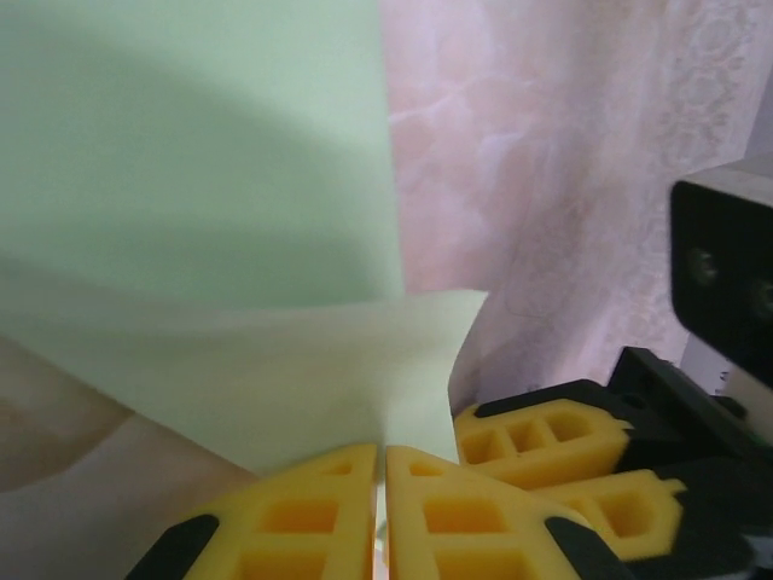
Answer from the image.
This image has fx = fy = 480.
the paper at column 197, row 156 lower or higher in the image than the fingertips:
higher
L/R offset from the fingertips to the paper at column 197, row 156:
2.5 centimeters to the left
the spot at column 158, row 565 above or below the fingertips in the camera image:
below
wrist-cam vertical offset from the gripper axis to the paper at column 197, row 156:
6.1 centimeters up
